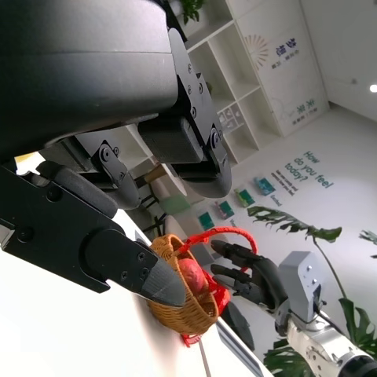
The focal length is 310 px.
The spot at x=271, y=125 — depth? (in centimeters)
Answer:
432.5 centimeters
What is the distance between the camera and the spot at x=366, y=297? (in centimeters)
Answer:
251.5 centimeters
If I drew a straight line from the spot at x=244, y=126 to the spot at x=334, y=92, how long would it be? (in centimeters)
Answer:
117.6 centimeters
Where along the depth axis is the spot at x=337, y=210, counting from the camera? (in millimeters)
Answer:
3136 millimeters
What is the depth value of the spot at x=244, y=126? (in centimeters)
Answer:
433.8 centimeters
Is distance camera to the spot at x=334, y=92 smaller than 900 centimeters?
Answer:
Yes
